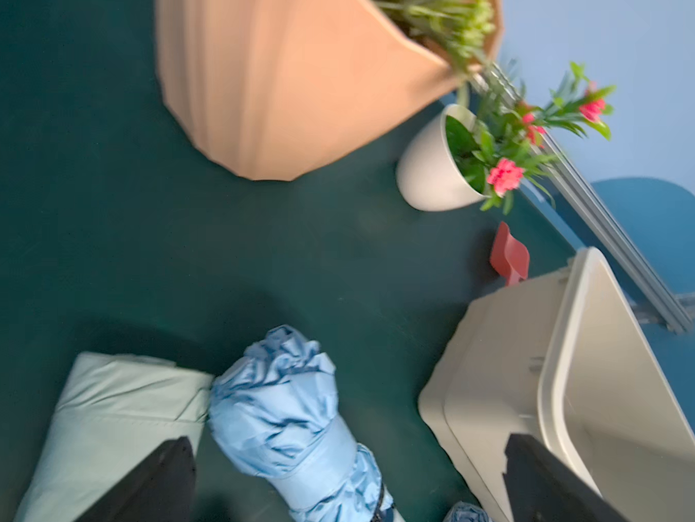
Determine how far the end effector tips are from the blue umbrella at pixel <284, 436>. [cm]
=> roughly 11.6 centimetres
